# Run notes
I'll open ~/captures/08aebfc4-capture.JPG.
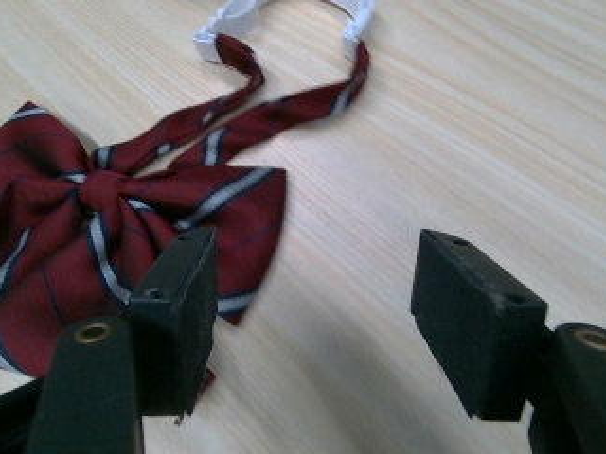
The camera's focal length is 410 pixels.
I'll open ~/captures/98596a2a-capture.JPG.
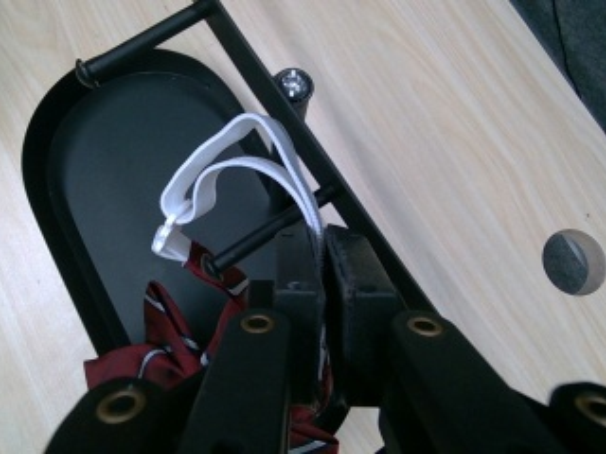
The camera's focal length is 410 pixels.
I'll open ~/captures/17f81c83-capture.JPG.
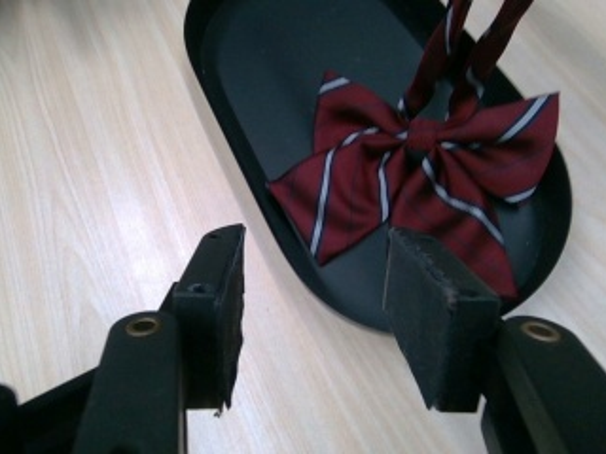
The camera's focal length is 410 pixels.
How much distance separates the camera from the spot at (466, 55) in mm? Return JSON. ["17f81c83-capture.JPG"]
{"value_mm": 254}
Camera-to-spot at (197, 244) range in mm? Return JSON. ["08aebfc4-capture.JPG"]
{"value_mm": 88}
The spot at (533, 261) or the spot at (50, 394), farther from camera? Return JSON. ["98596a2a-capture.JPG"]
{"value": "spot at (533, 261)"}
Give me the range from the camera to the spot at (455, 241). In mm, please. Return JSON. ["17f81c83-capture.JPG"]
{"value_mm": 224}
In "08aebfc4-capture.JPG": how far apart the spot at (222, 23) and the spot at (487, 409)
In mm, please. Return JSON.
{"value_mm": 173}
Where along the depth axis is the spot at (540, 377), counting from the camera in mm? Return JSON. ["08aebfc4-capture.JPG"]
{"value_mm": 69}
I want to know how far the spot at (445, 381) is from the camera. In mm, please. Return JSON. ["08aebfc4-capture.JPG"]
{"value_mm": 131}
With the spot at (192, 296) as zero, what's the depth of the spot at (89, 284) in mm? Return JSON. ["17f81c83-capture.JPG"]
{"value_mm": 187}
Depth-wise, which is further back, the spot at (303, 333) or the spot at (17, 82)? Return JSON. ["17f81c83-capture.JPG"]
{"value": "spot at (17, 82)"}
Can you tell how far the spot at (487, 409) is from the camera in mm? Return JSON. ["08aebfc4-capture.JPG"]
{"value_mm": 73}
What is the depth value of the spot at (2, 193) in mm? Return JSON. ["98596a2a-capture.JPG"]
{"value_mm": 283}
